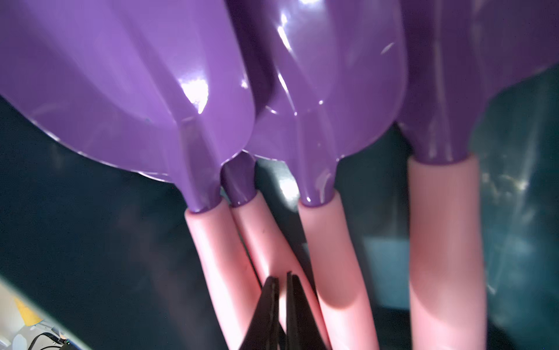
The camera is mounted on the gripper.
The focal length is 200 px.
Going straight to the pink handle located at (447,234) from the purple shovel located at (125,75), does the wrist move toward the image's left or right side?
right
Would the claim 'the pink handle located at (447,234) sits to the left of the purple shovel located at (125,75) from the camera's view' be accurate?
no
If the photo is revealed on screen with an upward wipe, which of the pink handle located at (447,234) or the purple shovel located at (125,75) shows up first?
the pink handle
